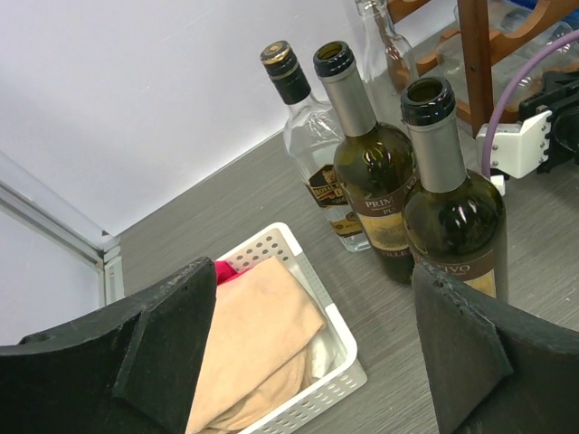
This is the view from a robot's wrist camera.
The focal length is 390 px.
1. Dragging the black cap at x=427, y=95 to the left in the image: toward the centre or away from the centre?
toward the centre
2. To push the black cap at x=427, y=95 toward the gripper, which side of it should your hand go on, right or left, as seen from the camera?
right
